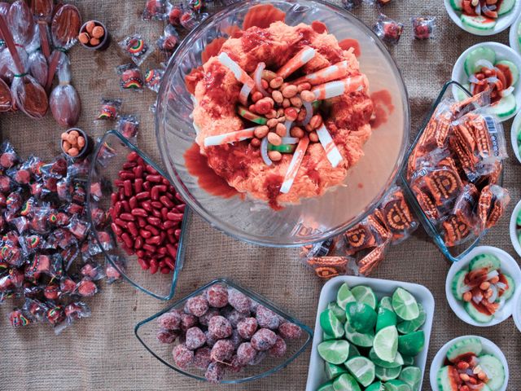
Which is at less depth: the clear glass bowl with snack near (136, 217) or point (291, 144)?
point (291, 144)
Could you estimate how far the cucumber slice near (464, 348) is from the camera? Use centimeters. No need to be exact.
105
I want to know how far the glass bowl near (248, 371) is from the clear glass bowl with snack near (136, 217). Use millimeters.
256
